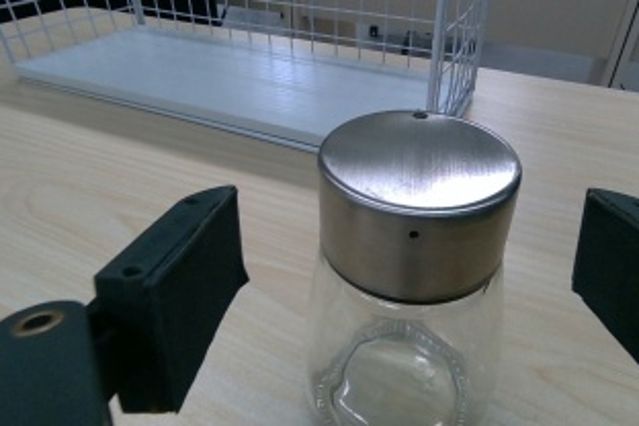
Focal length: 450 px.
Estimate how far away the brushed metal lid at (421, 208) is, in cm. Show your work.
Real size ~ 4.7 cm
Edge pixels: (320, 196), (511, 219)
Apparent size = sqrt((511 - 320)**2 + (219 - 196)**2) = 192 px
Depth = focal length * real size / apparent size = 450 * 4.7 / 192 = 11.0 cm
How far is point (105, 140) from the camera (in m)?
0.327
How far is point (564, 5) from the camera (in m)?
1.391
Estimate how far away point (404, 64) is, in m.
0.455
